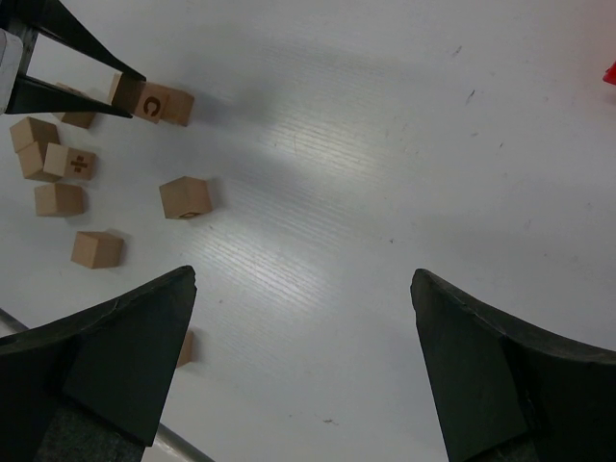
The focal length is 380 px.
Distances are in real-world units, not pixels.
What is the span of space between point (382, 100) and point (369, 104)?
1.1cm

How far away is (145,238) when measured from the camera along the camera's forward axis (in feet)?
1.214

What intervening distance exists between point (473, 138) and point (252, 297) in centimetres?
22.0

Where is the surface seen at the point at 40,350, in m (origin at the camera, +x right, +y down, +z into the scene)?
(-0.050, 0.022, 0.068)

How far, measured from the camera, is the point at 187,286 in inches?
5.53

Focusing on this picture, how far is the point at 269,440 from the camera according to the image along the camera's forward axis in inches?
12.82

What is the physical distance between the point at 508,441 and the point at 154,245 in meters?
0.352

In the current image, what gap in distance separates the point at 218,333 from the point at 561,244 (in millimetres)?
283

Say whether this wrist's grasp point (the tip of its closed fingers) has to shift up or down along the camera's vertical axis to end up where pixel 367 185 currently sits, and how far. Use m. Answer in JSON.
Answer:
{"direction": "up", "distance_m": 0.053}

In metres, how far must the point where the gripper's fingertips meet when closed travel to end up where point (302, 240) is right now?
0.169

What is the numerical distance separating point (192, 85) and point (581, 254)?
1.149 ft

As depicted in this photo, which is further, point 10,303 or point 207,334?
point 10,303

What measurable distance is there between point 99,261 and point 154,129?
0.451ft

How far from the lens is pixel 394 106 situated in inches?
11.64

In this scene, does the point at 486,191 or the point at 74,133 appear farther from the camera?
the point at 74,133

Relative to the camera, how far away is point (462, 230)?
278mm

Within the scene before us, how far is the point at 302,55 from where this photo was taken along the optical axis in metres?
0.321

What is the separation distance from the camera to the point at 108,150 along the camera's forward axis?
387 mm

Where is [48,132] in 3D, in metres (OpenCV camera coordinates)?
(-0.285, -0.103, 0.399)

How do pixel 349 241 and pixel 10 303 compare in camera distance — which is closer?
pixel 349 241

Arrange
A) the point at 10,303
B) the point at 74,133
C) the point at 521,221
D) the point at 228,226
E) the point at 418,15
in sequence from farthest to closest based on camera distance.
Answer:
1. the point at 10,303
2. the point at 74,133
3. the point at 228,226
4. the point at 418,15
5. the point at 521,221

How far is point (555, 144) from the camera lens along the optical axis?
0.260m

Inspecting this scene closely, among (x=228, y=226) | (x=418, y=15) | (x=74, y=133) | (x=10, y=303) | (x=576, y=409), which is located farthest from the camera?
(x=10, y=303)

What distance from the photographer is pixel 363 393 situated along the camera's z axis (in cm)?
30.0

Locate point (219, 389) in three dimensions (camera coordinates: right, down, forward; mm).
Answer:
(-87, 145, 341)

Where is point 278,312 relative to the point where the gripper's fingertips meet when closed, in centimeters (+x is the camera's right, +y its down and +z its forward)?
(-2.6, 5.3, 17.5)

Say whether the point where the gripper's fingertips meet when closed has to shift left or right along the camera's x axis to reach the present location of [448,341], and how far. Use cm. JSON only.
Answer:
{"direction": "right", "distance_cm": 4.3}
